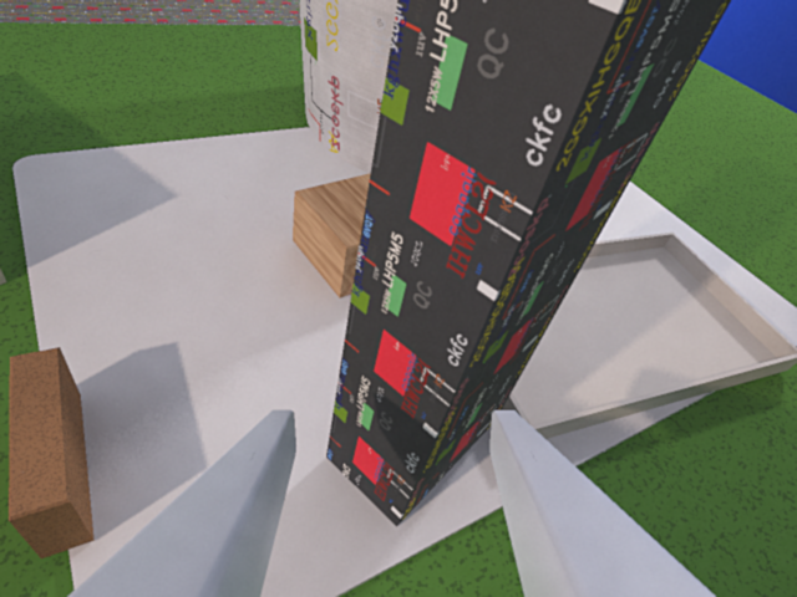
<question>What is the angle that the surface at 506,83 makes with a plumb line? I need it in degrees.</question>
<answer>0 degrees</answer>
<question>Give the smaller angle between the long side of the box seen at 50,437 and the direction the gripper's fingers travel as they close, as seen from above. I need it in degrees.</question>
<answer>65 degrees</answer>
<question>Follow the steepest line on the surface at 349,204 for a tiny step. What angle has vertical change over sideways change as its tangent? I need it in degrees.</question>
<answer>0 degrees</answer>
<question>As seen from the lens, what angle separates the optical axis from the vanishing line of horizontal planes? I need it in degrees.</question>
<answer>44 degrees</answer>
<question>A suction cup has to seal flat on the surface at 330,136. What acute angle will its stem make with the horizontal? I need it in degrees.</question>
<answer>6 degrees</answer>
